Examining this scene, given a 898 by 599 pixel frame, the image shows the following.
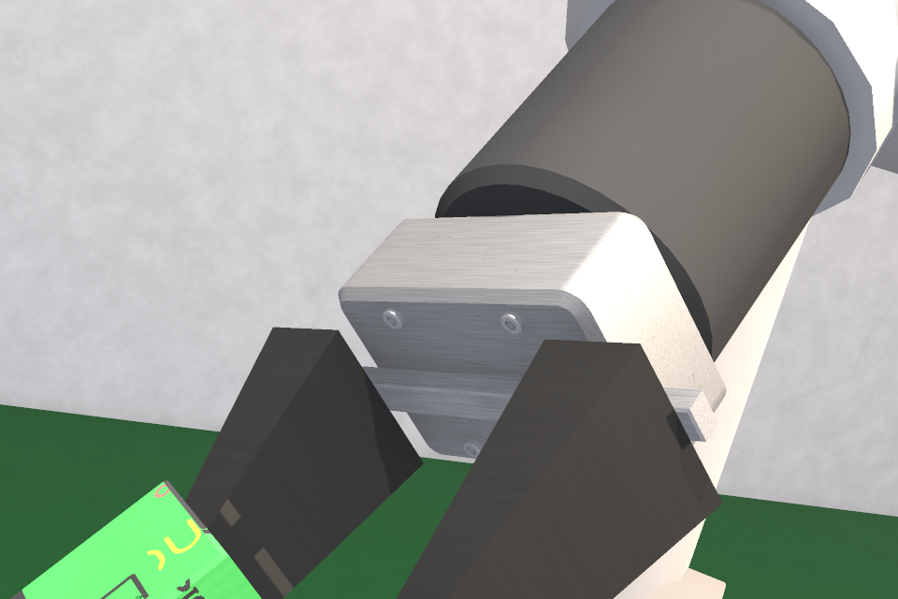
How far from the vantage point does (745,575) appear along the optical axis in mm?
3492

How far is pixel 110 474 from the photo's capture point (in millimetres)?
3143

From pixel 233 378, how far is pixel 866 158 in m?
3.17

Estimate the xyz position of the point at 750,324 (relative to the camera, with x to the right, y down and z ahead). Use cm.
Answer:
(12.5, 1.0, 61.2)

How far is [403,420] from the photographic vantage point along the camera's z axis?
361.2cm

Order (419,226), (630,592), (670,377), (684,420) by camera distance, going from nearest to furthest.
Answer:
(684,420), (670,377), (419,226), (630,592)

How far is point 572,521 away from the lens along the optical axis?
25.9cm

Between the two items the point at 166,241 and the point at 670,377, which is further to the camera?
the point at 166,241

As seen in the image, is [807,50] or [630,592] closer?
[807,50]

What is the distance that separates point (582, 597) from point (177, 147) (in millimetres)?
3055

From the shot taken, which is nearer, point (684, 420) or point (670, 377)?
point (684, 420)

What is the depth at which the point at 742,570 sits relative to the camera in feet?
11.52

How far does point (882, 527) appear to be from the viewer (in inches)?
158.31

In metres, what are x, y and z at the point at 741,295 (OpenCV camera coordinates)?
(0.063, -0.001, 0.317)

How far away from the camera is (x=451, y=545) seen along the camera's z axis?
25.3 centimetres

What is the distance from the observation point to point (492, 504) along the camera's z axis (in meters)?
0.25

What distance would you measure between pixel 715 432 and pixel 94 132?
2.73 meters

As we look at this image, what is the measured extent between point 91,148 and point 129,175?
10.1 centimetres

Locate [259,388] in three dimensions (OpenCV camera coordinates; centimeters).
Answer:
(-4.1, 1.9, 32.0)

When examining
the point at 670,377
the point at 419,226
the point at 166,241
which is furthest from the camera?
the point at 166,241

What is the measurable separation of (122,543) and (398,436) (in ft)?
0.32

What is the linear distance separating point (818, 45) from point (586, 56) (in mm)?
55

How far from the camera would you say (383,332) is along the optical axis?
32.1cm
